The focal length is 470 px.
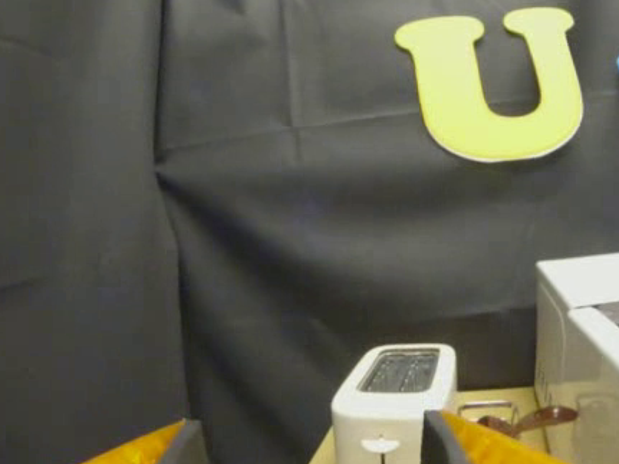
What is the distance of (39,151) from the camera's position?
603mm

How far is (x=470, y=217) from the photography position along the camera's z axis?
76.0 centimetres

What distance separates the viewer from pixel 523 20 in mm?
723

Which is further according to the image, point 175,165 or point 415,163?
point 175,165

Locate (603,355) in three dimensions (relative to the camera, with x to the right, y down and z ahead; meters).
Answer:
(0.250, 0.122, 0.320)

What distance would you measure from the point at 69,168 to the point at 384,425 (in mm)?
614

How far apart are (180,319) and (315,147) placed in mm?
452

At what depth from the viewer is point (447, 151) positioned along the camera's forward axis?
76.0cm

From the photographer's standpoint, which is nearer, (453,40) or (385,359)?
(385,359)

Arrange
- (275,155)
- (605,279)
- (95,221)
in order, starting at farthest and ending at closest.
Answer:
(275,155), (95,221), (605,279)

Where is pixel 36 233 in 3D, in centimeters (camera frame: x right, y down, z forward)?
(-39.7, 0.6, 58.5)

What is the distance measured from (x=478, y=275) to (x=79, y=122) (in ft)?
2.441

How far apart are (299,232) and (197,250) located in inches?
8.39

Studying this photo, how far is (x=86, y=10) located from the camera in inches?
27.50

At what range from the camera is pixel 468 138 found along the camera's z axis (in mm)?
753

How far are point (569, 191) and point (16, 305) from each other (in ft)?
2.974

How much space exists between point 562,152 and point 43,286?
0.882 m

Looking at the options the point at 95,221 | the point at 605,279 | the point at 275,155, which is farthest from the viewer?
the point at 275,155

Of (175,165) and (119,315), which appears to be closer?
(119,315)

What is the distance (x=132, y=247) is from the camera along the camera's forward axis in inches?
30.00

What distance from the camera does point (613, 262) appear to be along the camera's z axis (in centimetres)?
60.1

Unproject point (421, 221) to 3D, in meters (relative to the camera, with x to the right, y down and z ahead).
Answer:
(0.195, -0.019, 0.780)

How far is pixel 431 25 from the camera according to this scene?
771 millimetres
